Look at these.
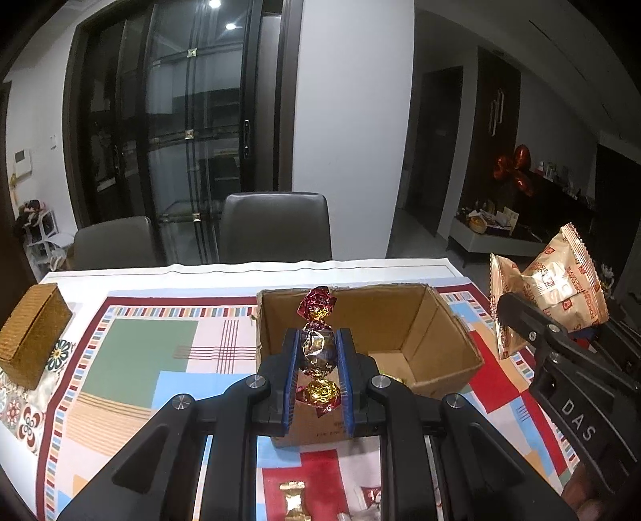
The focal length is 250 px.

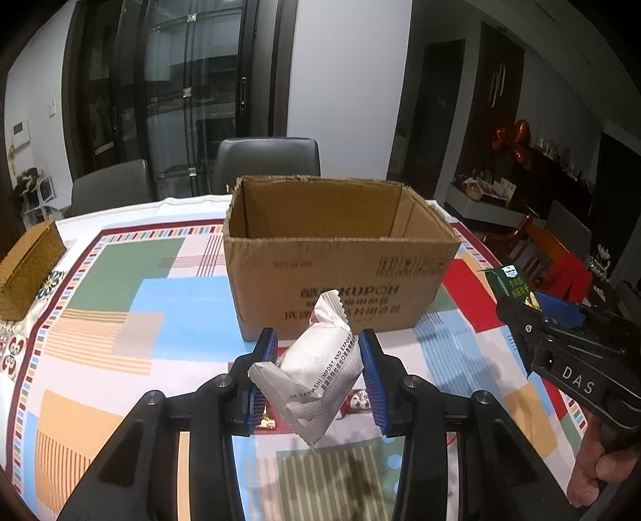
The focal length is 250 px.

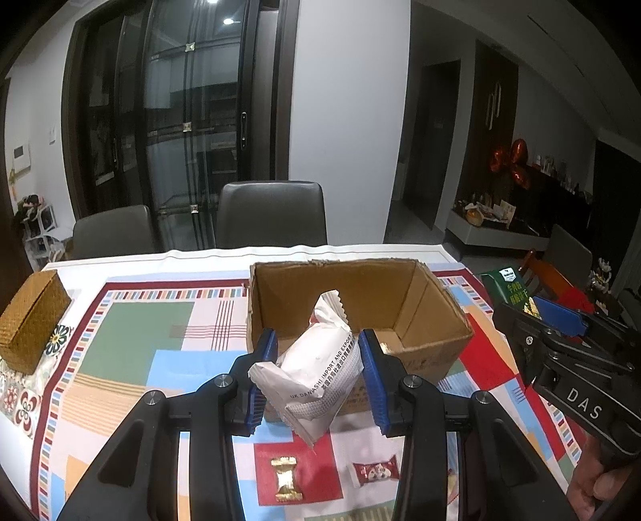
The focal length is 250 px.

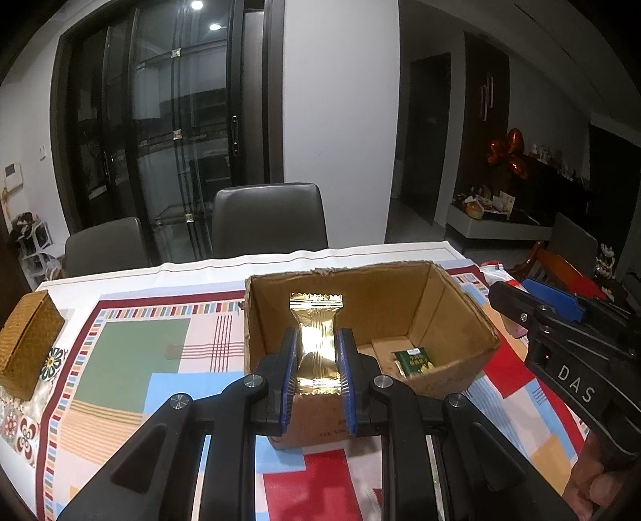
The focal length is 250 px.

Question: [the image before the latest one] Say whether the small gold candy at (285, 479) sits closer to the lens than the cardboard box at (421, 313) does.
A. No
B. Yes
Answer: B

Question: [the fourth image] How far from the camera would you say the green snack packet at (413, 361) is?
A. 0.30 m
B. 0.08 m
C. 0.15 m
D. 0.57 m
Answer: A

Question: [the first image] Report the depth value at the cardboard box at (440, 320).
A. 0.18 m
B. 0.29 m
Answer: B

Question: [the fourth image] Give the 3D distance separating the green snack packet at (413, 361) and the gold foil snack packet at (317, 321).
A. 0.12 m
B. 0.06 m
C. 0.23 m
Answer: C

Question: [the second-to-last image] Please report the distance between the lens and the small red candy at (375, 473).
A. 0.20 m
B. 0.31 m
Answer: A

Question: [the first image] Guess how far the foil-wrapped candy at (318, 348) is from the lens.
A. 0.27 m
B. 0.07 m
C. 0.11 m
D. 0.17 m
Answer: C

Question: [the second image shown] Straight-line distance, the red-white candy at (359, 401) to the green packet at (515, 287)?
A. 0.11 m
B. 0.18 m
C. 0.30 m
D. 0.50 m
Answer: B

